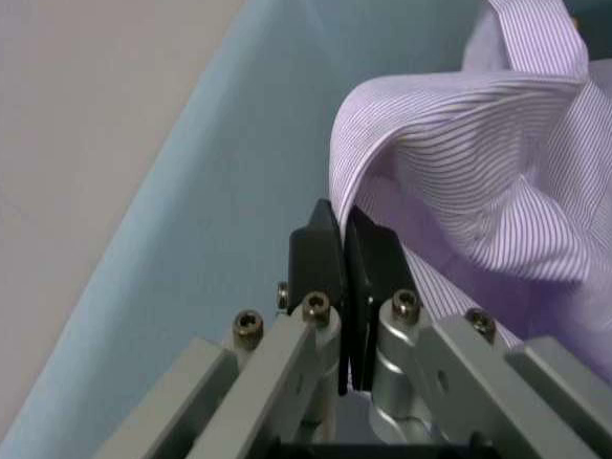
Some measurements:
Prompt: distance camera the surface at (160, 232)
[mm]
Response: 507 mm

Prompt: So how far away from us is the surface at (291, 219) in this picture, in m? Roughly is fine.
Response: 0.67 m

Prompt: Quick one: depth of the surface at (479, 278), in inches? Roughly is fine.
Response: 7 in

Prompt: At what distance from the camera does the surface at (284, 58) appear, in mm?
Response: 694 mm

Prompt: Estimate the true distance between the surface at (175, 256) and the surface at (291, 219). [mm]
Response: 238 mm

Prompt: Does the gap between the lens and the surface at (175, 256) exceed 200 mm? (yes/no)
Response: yes

